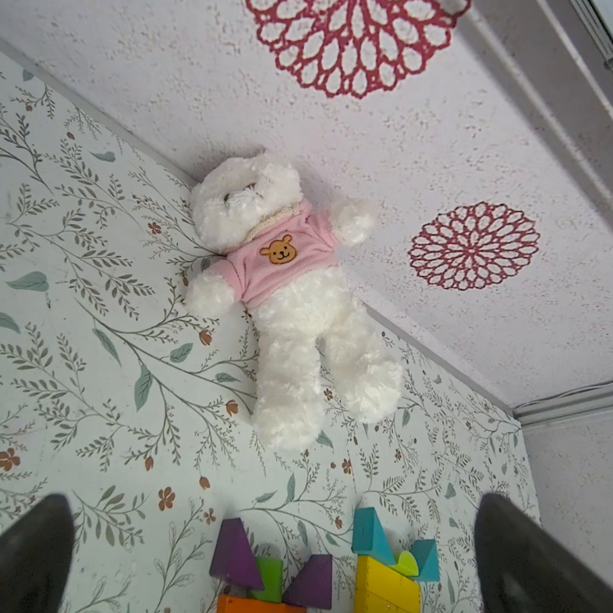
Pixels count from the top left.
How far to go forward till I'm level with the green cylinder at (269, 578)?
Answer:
6.2 inches or so.
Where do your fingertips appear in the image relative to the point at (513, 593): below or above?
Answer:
In the image, the fingertips are above the point at (513, 593).
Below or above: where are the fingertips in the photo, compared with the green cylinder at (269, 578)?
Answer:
The fingertips appear above the green cylinder at (269, 578) in the photo.
